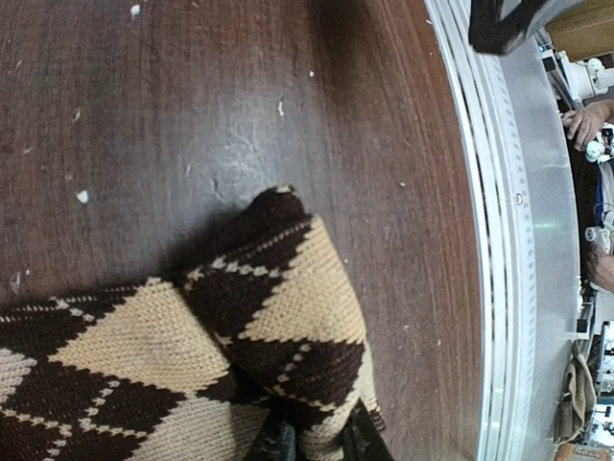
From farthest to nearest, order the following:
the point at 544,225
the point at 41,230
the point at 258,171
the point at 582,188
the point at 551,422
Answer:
the point at 582,188
the point at 551,422
the point at 544,225
the point at 258,171
the point at 41,230

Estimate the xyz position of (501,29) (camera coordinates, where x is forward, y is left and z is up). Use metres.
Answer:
(0.085, -0.066, 0.075)

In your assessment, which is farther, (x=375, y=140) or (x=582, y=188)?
(x=582, y=188)

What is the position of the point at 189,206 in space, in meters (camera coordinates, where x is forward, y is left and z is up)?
(0.085, 0.035, 0.009)

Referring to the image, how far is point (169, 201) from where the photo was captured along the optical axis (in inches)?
3.20

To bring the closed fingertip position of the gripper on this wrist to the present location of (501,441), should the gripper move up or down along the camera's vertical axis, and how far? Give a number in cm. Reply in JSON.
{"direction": "down", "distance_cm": 13.6}

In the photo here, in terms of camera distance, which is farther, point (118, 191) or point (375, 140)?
point (375, 140)

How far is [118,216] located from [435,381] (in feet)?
0.54

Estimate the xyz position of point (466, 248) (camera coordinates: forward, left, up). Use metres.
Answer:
(0.179, -0.091, -0.005)

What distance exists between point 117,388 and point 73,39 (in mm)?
96

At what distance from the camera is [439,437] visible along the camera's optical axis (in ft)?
0.52

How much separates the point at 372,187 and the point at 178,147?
7.8cm

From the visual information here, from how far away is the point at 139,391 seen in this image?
0.07 metres

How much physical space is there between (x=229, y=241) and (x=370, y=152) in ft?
0.26

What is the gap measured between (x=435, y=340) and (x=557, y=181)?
0.40 meters

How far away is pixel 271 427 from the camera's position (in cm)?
7.1

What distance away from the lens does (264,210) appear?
0.265 feet

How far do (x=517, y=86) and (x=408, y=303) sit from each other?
315 mm

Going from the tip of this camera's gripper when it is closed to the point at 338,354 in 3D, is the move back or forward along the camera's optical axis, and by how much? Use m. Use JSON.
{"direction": "back", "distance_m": 0.019}

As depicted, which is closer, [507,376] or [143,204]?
[143,204]

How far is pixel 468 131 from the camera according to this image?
0.19 metres

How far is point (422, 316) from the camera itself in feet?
0.48

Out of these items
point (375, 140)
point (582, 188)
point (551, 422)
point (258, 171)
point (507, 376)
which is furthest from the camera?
point (582, 188)

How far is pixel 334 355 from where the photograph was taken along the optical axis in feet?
0.24

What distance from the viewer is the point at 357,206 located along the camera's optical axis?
124 millimetres

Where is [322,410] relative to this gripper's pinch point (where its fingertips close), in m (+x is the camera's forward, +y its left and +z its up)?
(-0.022, -0.001, 0.012)

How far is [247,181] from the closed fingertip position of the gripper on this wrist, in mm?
74
